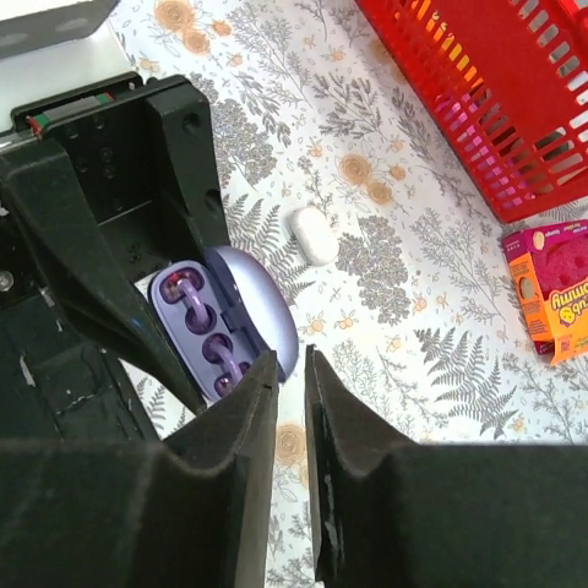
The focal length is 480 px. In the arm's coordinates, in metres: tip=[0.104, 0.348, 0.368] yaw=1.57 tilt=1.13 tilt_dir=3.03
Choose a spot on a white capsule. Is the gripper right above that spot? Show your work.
White capsule: pixel (310, 226)
Going straight down, the gripper lands at: (211, 402)
Error right in the image ≈ 0.096 m
Error up in the image ≈ 0.189 m
Image right, in the arm's axes = (cos(yaw), sin(yaw)) = (cos(1.57), sin(1.57)) = (0.001, 1.000)
Image up, in the arm's axes = (-sin(yaw), cos(yaw)) = (-1.000, 0.001)
Move = error right × image right + error up × image up = 0.096 × (0.001, 1.000) + 0.189 × (-1.000, 0.001) = (-0.189, 0.096) m
New position = tip + move = (0.104, 0.348) + (-0.189, 0.096) = (-0.085, 0.444) m
Length of the move = √((-0.189)² + 0.096²) = 0.212 m
Lined up (within 0.02 m)? 0.212 ≥ 0.02, so no
